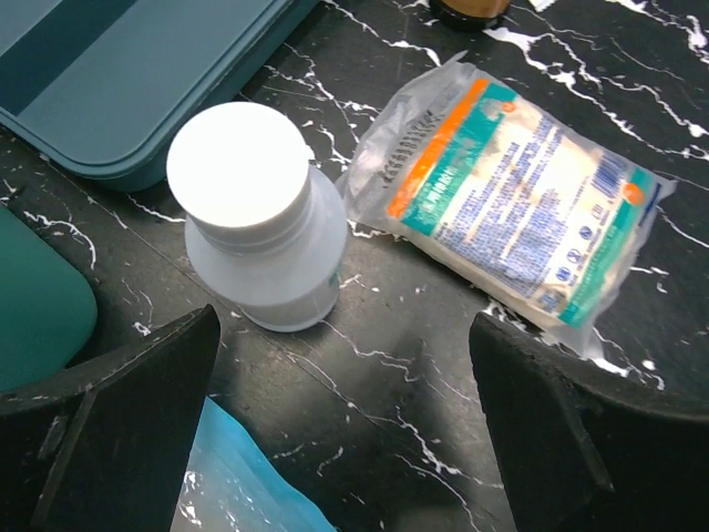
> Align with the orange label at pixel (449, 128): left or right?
right
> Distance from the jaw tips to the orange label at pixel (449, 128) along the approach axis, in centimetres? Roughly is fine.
8
